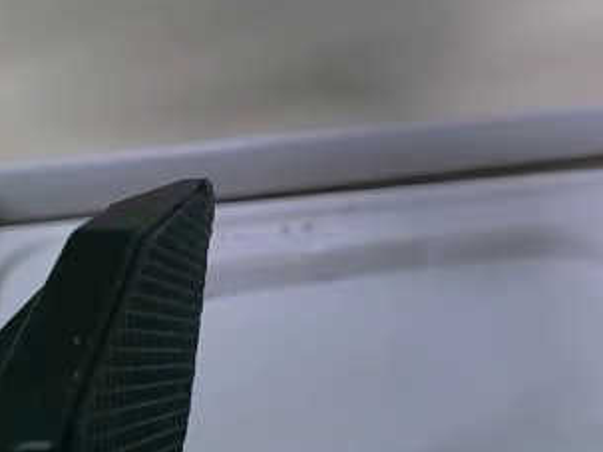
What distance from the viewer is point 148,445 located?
76 mm

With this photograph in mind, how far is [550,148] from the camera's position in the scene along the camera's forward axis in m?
0.213

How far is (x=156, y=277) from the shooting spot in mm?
79

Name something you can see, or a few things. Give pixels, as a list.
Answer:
- white box (327,160)

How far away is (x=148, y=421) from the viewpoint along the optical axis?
76 mm

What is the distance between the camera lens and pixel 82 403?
0.207 feet

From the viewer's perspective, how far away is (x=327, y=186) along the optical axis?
0.676 ft

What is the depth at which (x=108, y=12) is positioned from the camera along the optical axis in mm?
251

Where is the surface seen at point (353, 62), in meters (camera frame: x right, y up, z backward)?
(0.016, 0.051, -0.239)

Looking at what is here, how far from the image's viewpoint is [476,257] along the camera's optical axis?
0.187 metres

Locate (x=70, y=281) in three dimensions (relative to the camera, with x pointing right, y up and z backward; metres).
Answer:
(-0.021, -0.005, -0.072)

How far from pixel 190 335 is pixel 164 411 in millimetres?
13
